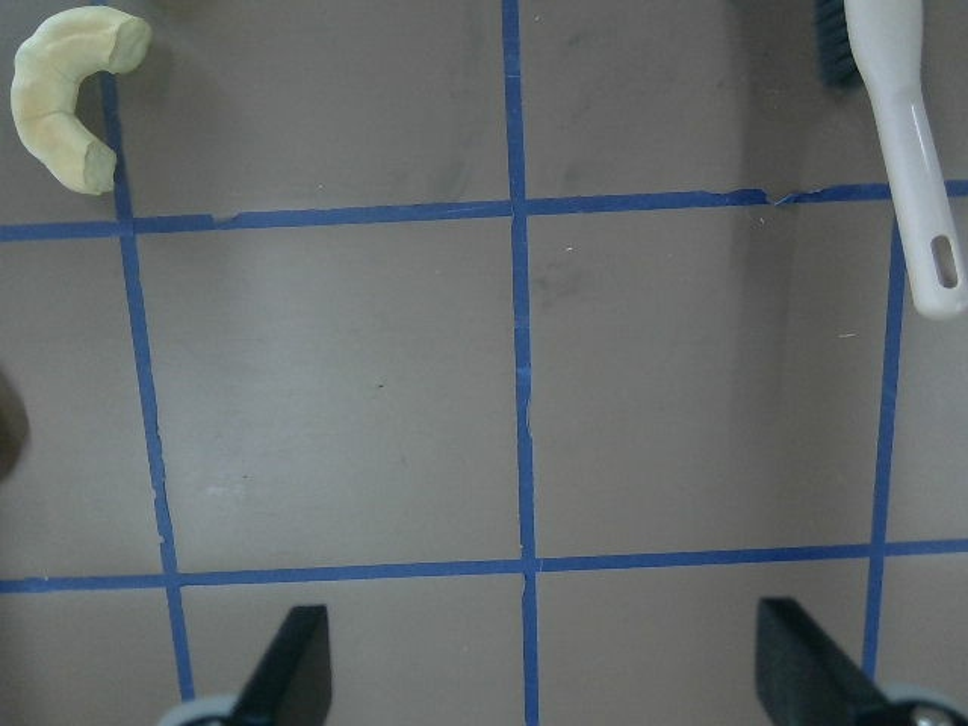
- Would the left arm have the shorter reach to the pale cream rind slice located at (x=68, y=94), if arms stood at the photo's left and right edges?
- Yes
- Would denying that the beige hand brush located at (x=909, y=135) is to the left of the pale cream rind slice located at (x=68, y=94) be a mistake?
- No
